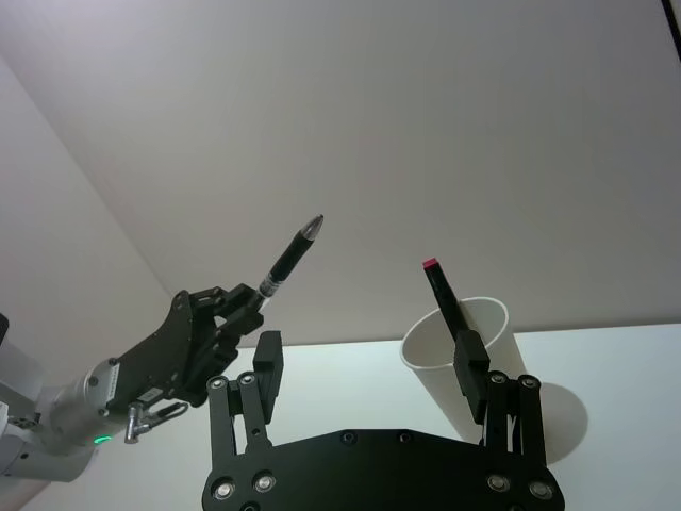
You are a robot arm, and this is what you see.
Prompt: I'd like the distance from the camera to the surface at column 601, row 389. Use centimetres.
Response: That's 34.1 cm.

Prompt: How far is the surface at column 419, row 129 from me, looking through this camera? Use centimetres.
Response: That's 41.4 cm.

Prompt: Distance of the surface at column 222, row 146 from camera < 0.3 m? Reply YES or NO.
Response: NO

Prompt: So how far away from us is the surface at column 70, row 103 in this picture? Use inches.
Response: Around 30.8 in.

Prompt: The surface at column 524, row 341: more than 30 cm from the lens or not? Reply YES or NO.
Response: YES

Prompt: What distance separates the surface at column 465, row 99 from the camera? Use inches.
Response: The depth is 14.7 in.

